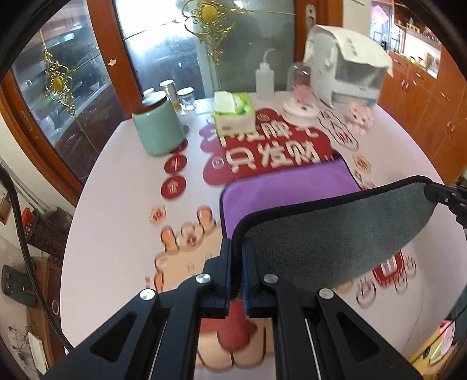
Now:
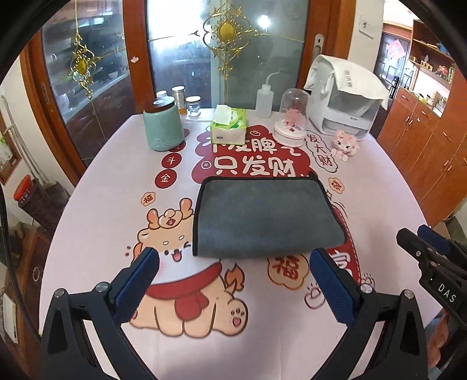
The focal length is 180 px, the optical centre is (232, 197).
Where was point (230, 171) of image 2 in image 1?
[248, 165]
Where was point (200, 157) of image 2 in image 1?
[208, 154]
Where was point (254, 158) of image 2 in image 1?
[271, 146]
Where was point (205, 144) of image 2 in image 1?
[211, 138]
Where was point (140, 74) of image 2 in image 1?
[121, 76]
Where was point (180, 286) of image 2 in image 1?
hidden
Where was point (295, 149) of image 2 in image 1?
[310, 129]
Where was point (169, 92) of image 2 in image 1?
[157, 88]
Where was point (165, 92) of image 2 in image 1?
[153, 89]
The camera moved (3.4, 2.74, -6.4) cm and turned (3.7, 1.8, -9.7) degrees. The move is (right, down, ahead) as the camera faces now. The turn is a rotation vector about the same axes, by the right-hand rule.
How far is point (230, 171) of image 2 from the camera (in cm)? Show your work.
In image 1: (248, 165)
Lens distortion: small
With the camera's turn undone = (248, 165) rotated by (-3.7, -1.8, 9.7) degrees = (246, 180)
Disparity in x = 246 - 230 = 16 px
Pixels from centre = 246 - 232 = 14 px
Depth = (focal length * move right - pixels from centre * move ahead) / disparity = (180 * 3.4 - 14 * (-6.4)) / 16 = (612 - (-89.6)) / 16 = 701.6 / 16 = 43.9 cm
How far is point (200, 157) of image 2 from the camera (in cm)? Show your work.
In image 1: (208, 154)
Lens distortion: small
With the camera's turn undone = (208, 154) rotated by (-3.7, -1.8, 9.7) degrees = (209, 162)
Disparity in x = 209 - 200 = 9 px, too small to triangulate
Estimated depth ~ 47.1 cm
